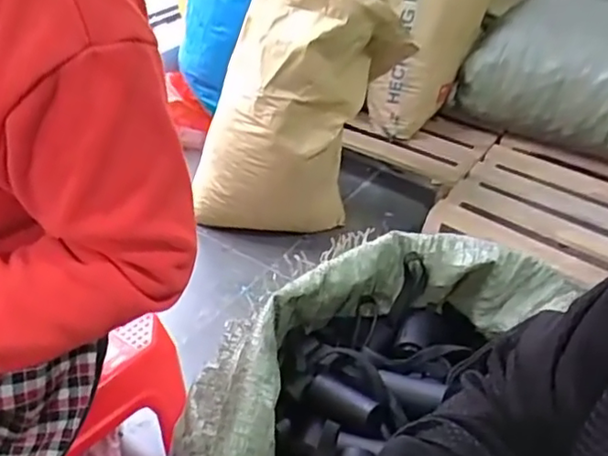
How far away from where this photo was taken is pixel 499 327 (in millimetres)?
610

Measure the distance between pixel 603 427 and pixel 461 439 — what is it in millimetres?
140

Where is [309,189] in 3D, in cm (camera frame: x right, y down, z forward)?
(1.0, -9.8, 161.4)

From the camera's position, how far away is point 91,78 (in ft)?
1.13

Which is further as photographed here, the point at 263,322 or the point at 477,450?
the point at 263,322

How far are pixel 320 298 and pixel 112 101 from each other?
0.29 metres

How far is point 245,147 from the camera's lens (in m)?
1.50

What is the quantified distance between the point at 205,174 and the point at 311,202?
0.29m

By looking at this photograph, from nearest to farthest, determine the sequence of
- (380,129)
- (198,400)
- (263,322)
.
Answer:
(263,322) → (198,400) → (380,129)

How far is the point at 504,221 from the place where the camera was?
1.67 metres

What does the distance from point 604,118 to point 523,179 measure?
24.7 centimetres

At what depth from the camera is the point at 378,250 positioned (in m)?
0.60

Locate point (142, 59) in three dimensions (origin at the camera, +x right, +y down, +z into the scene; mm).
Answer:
(-96, -99, 365)

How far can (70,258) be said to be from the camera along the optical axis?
40.3cm

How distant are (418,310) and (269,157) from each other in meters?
0.93

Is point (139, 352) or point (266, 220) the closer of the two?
point (139, 352)

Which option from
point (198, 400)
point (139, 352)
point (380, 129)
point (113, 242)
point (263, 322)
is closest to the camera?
point (113, 242)

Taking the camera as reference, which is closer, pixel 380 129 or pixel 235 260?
pixel 235 260

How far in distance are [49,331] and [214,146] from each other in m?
1.17

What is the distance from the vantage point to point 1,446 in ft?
1.62

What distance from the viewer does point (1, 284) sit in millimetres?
391

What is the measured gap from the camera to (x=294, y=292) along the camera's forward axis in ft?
1.80

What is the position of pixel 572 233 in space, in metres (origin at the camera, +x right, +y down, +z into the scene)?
(0.671, 0.018, 1.648)
